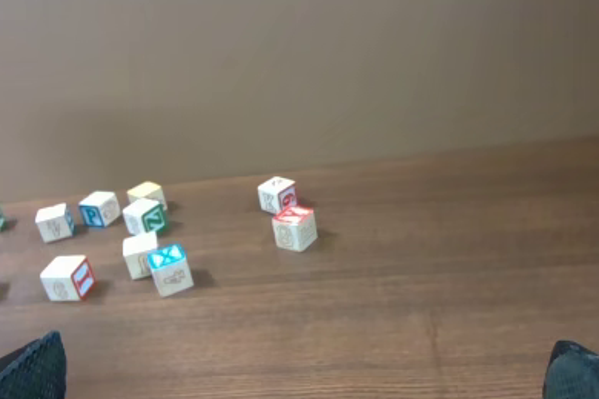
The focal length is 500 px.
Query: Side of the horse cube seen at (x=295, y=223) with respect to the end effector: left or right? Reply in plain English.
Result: The answer is left.
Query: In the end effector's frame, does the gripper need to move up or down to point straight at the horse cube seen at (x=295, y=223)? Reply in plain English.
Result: The gripper should go down.
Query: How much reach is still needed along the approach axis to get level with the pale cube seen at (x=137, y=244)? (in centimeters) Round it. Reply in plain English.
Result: 32 cm or so.
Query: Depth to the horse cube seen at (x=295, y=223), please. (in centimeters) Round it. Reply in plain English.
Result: I'd estimate 46 cm.
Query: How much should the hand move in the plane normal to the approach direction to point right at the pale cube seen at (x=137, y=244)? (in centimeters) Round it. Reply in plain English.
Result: The gripper should go 16 cm left and 17 cm down.
